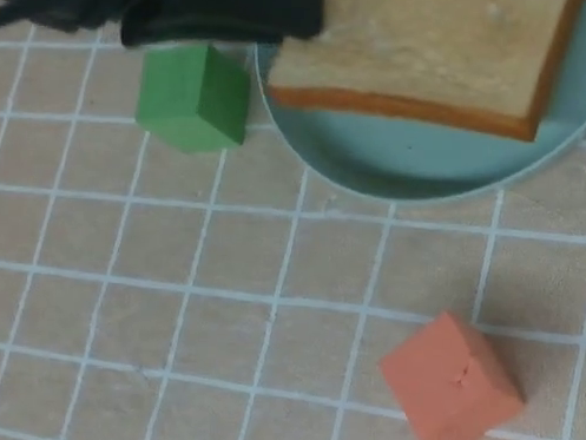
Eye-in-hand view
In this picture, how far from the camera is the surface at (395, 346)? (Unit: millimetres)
432 millimetres
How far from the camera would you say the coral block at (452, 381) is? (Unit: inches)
14.8 inches
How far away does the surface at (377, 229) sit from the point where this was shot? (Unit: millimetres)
455 millimetres
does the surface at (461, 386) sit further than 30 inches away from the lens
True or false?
false
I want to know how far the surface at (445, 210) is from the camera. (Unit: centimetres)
44.1 centimetres
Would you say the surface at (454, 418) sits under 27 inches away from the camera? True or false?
true
